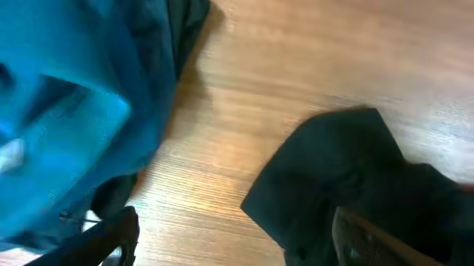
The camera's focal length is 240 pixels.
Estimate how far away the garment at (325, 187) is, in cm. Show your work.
True size ≈ 22.0 cm
Endpoints: (250, 190), (455, 183)
Size in the image = √((455 − 250)² + (190 − 183)²) = 205 px
Depth = focal length × true size / size in the image = 240 × 22.0 / 205 = 25.8 cm
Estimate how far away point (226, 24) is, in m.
0.237
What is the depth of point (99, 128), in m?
0.154
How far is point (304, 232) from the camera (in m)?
0.250
